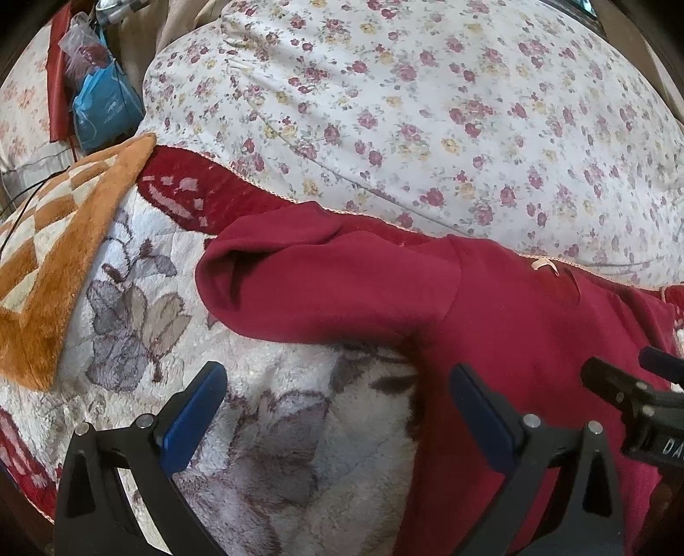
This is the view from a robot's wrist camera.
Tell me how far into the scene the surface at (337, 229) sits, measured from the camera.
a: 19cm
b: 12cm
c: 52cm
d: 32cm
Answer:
d
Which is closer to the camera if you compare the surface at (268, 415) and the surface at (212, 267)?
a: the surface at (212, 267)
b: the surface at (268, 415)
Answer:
b
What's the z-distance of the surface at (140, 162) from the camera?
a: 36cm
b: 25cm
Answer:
b
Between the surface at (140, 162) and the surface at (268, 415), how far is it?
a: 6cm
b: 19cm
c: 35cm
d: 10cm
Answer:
c
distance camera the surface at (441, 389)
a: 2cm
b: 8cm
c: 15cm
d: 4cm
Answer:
c
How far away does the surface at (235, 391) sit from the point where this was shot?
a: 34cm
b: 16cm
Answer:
b
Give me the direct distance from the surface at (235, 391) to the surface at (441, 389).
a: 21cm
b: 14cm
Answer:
b
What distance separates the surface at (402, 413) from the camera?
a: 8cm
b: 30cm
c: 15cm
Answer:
c
